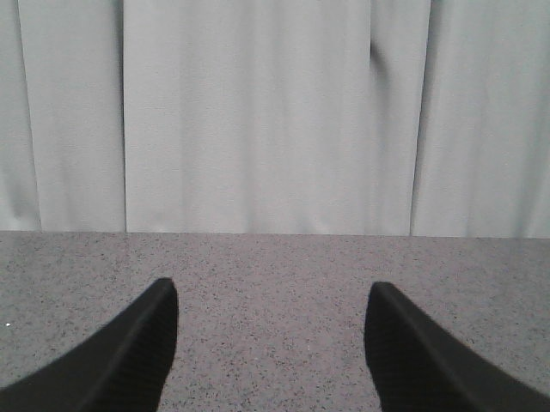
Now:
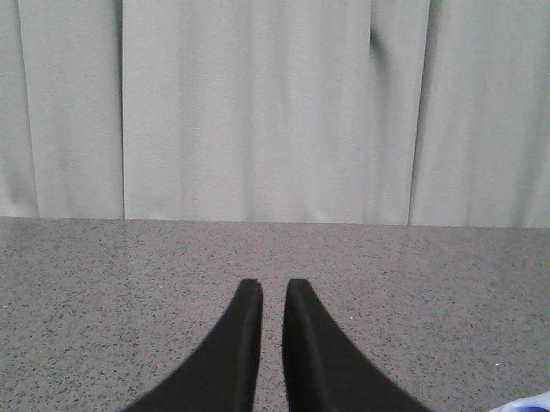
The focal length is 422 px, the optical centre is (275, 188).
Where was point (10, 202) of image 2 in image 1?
[13, 215]
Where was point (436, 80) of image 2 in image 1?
[436, 92]
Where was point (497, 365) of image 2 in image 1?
hidden
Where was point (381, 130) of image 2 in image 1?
[381, 141]
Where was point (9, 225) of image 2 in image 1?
[11, 239]
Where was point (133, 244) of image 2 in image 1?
[135, 258]
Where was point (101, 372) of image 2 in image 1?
hidden
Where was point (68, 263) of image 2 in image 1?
[70, 279]
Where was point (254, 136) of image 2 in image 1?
[255, 148]
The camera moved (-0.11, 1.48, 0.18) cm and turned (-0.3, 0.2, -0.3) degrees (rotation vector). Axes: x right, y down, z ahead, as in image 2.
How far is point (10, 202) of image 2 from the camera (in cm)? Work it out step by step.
Same point in image 1: (13, 215)
Lens distortion: small
With the camera's turn undone = (13, 215) rotated by (0.3, -0.2, 0.3) degrees = (11, 211)
Disparity in y = 211 − 202 = 9 px, too small to triangulate
Estimated depth ≈ 60.2 cm
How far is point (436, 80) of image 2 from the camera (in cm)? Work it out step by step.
Same point in image 1: (436, 92)
Lens distortion: small
With the camera's turn undone = (436, 92) rotated by (0.3, -0.2, 0.3) degrees = (435, 91)
Disparity in y = 91 − 80 = 11 px
Pixels from centre = 91 − 188 = -97 px
Depth = (focal length × move down − pixels from centre × move ahead) / disparity = (422 × 1.48 − (-97) × 0.18) / 11 = (624.56 − (-17.46)) / 11 = 642.02 / 11 = 58.4 cm
